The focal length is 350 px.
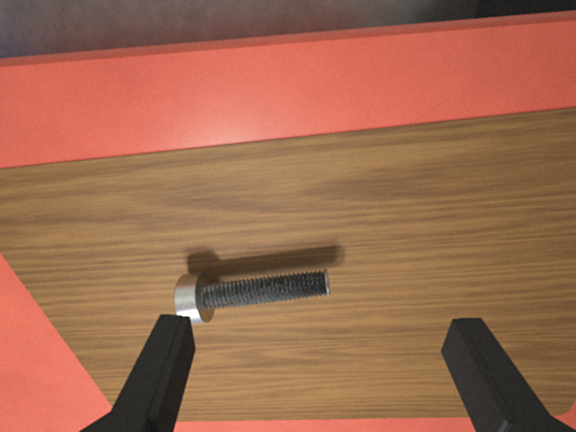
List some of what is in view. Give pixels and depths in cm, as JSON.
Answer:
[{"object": "bolt", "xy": [239, 292], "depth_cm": 25.4}]

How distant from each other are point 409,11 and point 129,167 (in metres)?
1.03

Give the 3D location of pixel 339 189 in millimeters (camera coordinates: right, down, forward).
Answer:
(34, -18, 231)

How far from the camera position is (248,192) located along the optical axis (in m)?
0.24

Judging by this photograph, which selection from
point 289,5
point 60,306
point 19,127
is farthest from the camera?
point 289,5

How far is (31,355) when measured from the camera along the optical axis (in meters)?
0.35

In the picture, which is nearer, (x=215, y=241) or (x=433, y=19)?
(x=215, y=241)

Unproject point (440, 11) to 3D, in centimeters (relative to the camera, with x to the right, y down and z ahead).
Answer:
(42.6, -57.2, 97.8)

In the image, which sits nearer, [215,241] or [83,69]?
[83,69]

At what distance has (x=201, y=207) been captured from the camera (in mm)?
244

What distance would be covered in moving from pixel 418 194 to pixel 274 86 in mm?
116

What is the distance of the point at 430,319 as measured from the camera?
0.29 m

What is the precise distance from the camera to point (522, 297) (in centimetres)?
27.5

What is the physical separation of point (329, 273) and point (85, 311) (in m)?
0.22

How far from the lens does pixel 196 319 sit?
252 millimetres

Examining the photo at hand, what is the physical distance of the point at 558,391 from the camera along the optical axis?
338 mm

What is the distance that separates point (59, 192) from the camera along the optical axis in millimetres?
243

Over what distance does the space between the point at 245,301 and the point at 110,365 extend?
0.20 meters
